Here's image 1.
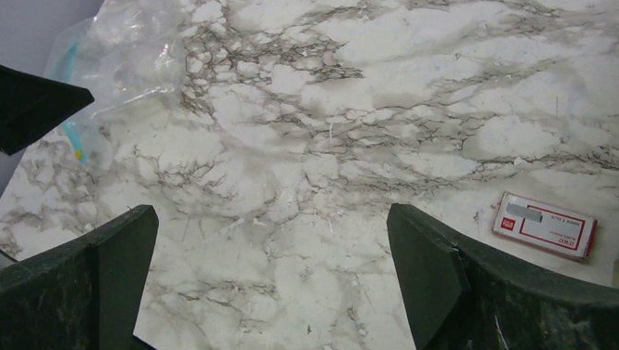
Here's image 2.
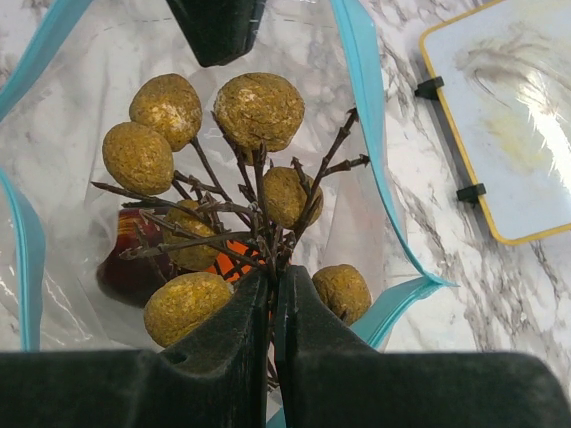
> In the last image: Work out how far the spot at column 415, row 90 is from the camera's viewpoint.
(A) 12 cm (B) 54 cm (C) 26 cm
B
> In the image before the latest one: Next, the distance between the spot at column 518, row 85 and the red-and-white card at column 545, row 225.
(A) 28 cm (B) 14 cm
B
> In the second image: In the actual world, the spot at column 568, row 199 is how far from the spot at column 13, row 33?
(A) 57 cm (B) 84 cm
A
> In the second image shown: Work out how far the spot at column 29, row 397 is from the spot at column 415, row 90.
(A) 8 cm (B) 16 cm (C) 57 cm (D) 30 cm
C
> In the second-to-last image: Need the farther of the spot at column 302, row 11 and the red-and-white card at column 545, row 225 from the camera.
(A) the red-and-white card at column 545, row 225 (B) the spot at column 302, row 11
B
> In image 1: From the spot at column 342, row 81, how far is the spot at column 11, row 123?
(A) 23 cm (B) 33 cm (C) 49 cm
B
